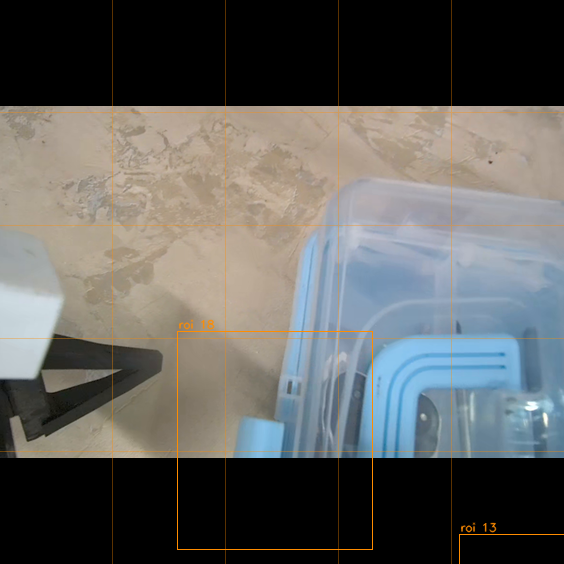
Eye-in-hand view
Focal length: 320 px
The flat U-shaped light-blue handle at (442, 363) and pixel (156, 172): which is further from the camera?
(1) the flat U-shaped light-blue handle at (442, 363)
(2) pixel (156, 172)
2
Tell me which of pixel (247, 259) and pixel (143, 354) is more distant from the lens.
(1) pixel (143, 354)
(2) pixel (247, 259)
2
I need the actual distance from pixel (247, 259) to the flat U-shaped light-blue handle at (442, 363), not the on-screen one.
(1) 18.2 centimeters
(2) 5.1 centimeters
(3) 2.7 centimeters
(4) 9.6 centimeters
1
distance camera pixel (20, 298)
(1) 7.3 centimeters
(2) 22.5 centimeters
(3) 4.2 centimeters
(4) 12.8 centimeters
1
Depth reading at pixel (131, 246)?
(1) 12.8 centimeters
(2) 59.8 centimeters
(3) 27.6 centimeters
3
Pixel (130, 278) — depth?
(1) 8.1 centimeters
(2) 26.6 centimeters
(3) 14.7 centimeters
2
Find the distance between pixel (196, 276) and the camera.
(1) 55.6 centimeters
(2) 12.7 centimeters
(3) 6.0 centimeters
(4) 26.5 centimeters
4
